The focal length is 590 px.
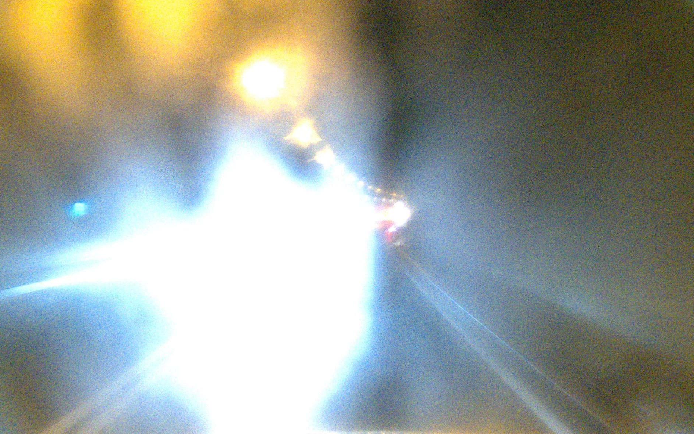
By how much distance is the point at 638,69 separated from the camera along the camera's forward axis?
6578 mm

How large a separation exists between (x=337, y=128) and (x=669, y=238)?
20.9 metres

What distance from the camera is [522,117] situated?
429 inches

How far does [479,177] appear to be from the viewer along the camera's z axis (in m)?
15.0

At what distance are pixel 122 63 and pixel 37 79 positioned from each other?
6.12 ft

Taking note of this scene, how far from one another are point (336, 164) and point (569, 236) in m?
34.5

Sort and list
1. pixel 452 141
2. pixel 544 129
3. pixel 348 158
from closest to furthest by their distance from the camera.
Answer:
pixel 544 129 < pixel 452 141 < pixel 348 158

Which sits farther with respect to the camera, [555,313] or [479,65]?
[479,65]

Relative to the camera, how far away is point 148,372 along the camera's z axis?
18.6 ft

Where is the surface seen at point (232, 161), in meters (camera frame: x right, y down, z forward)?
(-6.12, -2.85, 31.68)

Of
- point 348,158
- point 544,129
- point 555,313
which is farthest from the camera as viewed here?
point 348,158

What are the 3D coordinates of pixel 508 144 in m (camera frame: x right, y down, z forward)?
(3.22, -1.38, 11.72)

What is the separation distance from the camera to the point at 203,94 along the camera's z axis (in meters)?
18.3

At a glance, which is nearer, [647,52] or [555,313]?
[647,52]

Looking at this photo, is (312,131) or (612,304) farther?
(312,131)

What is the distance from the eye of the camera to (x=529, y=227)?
1094 centimetres

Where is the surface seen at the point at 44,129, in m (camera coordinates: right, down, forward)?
(-6.96, -1.93, 13.72)

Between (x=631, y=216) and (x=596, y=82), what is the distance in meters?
1.83

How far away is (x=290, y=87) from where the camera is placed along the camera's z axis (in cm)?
1745

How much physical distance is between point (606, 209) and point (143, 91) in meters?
13.2

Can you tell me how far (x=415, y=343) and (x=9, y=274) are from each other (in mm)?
9196

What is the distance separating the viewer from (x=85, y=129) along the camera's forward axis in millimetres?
15615

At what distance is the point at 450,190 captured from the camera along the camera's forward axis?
2021cm
